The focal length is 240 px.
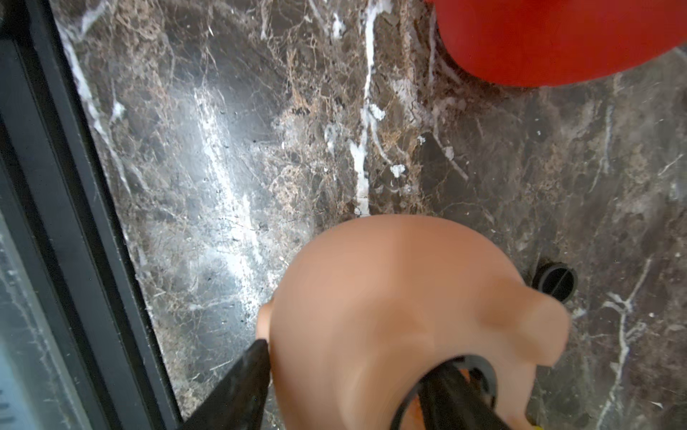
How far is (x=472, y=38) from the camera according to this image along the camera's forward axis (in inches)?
4.45

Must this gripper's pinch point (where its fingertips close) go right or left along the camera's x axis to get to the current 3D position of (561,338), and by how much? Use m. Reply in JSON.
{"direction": "right", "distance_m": 0.071}

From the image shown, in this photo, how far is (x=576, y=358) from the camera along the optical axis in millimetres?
220

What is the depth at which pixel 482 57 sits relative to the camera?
11.9cm

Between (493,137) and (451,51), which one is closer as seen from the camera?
(451,51)

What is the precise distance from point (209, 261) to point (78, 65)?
0.13 metres

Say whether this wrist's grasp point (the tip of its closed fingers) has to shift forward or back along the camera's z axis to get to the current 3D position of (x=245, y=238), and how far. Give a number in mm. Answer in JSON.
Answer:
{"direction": "forward", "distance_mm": 74}

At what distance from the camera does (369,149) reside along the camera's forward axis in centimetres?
16.7

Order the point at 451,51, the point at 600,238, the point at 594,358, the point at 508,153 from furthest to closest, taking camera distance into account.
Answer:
the point at 594,358 → the point at 600,238 → the point at 508,153 → the point at 451,51

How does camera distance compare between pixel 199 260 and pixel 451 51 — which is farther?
pixel 199 260

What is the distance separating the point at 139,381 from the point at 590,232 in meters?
0.37

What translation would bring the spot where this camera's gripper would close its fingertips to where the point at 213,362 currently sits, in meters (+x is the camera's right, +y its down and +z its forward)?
(-0.099, 0.055, 0.088)

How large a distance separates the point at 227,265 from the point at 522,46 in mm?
201

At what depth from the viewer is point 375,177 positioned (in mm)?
171

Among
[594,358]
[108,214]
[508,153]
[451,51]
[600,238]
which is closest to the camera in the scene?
[451,51]

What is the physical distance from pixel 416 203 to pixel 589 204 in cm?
14.6

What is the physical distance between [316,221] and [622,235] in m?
0.26

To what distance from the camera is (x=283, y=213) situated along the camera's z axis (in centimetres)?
16.9

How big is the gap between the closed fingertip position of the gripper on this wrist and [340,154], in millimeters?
113

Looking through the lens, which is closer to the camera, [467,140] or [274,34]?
[274,34]

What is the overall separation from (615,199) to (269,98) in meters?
0.28

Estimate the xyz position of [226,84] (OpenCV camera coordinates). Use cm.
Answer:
(-7.3, -7.6, 15.1)

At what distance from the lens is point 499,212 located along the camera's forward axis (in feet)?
0.61

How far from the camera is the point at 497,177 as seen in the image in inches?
7.10

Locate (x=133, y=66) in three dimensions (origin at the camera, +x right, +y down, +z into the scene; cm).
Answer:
(-12.6, -8.2, 14.4)

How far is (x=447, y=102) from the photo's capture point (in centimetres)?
16.6

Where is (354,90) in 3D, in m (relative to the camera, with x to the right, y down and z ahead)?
(0.008, -0.076, 0.159)
